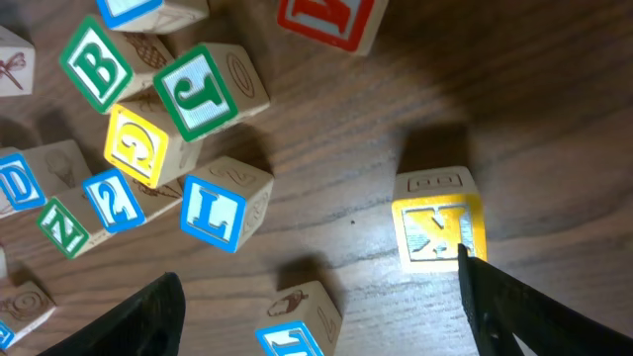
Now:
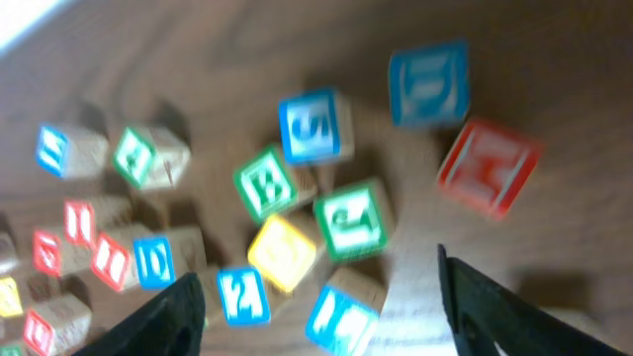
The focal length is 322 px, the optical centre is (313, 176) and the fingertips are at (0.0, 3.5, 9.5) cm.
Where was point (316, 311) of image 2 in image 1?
[186, 204]
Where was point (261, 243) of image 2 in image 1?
[113, 139]
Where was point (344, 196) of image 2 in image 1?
[181, 62]
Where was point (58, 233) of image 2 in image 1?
out of view
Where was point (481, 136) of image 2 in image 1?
out of view
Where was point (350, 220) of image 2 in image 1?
[194, 90]
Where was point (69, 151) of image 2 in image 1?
out of view
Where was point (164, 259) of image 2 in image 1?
[26, 177]
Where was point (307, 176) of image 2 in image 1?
[155, 51]
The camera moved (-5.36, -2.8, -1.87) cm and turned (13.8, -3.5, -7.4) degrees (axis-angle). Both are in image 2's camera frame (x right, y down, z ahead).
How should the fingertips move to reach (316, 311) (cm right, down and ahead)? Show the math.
In image 1: (186, 204)
Lens distortion: small
Without the rotation = (186, 204) rotated by (-13.8, 3.5, 7.4) degrees = (195, 267)
Shift in x = 195 - 316 = -121 px
Pixels from centre = 195 - 313 = -118 px
Depth = (focal length * move right - pixels from centre * move ahead) / shift = (322 * (-5.36) - (-118) * (-1.87)) / (-121) = (-1725.92 - 220.66) / (-121) = -1946.58 / (-121) = 16.1 cm
Right of the camera = (x - centre x) * depth / focal length = (316 - 313) * 16.1 / 322 = 0.2 cm
Down from the camera = (y - centre y) * depth / focal length = (311 - 176) * 16.1 / 322 = 6.8 cm
From the fingertips = (right, down, depth) - fingertips = (0.2, 6.8, 16.1) - (0.0, 3.5, 9.5) = (0.2, 3.3, 6.6) cm
Between the fingers? no
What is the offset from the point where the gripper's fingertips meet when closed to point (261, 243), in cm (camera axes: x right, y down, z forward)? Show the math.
In image 1: (113, 139)
Lens distortion: small
Without the rotation = (113, 139) rotated by (-13.8, 3.5, 7.4) degrees = (142, 193)
Shift in x = 142 - 261 = -119 px
Pixels from centre = 142 - 313 = -171 px
Depth = (focal length * move right - pixels from centre * move ahead) / shift = (322 * (-5.36) - (-171) * (-1.87)) / (-119) = (-1725.92 - 319.77) / (-119) = -2045.69 / (-119) = 17.2 cm
Right of the camera = (x - centre x) * depth / focal length = (261 - 313) * 17.2 / 322 = -2.8 cm
Down from the camera = (y - centre y) * depth / focal length = (243 - 176) * 17.2 / 322 = 3.6 cm
From the fingertips = (right, down, depth) - fingertips = (-2.8, 3.6, 17.2) - (0.0, 3.5, 9.5) = (-2.8, 0.1, 7.7) cm
Between the fingers? no
